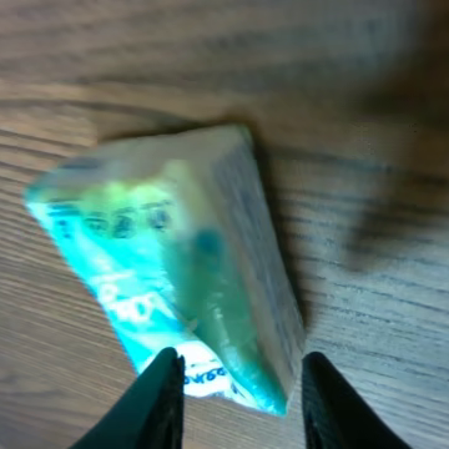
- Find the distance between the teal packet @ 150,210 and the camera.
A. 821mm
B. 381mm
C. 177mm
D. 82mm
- D
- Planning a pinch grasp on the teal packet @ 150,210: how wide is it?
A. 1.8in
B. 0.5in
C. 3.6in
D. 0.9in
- A
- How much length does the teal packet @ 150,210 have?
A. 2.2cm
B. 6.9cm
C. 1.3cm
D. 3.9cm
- B
